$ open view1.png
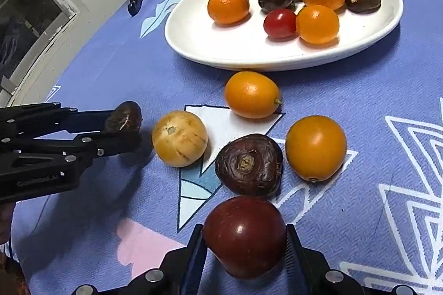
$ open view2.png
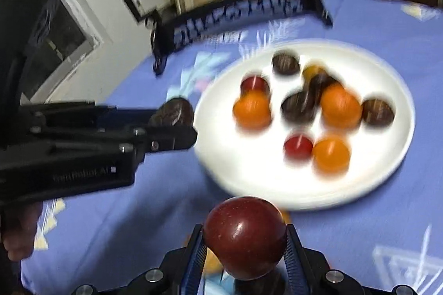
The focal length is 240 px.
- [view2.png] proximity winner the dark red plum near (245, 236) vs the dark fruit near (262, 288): The dark red plum.
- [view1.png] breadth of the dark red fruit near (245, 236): 3.5 cm.
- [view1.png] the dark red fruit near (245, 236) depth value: 9.9 cm.
